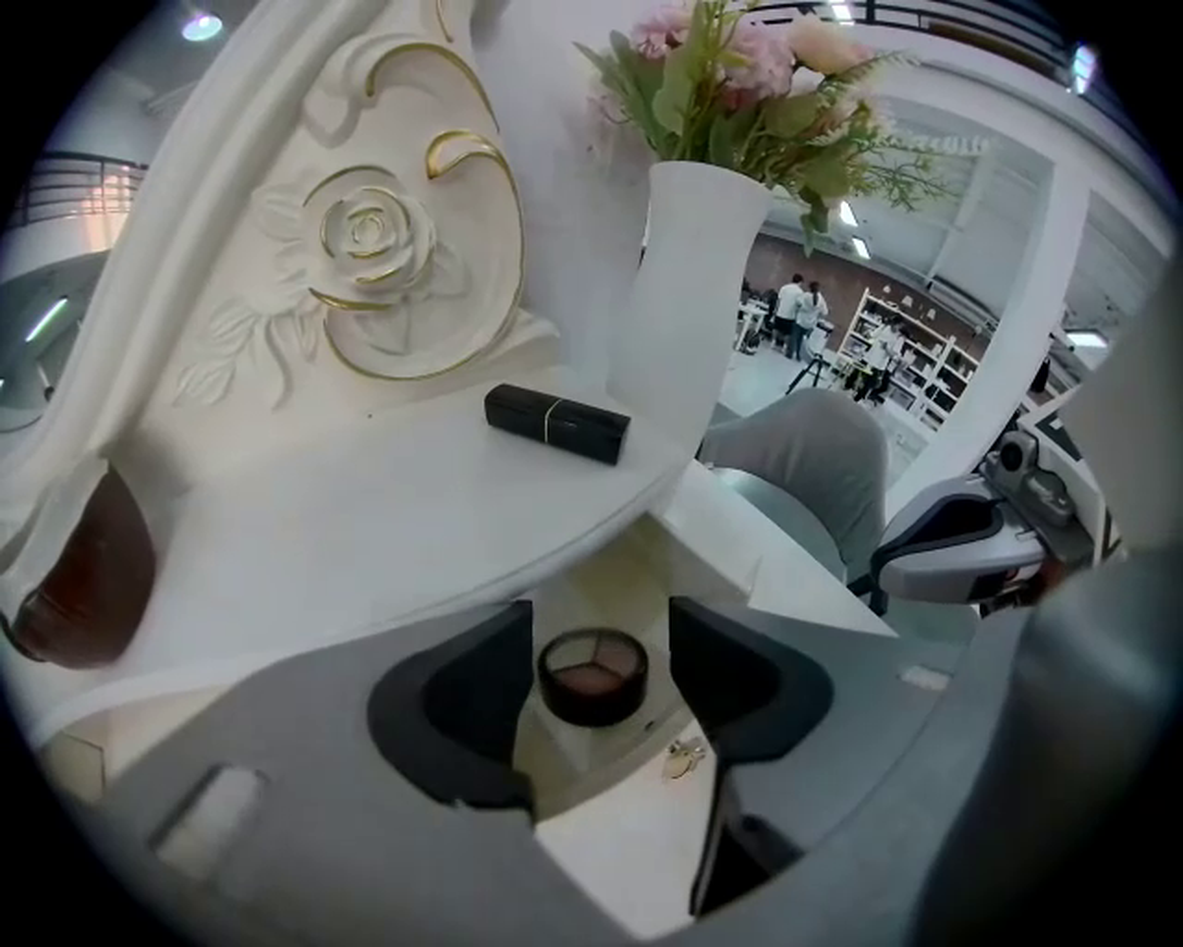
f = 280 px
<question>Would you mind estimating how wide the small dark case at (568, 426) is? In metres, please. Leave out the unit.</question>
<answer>0.023</answer>
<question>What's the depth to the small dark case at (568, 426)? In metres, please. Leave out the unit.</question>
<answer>0.130</answer>
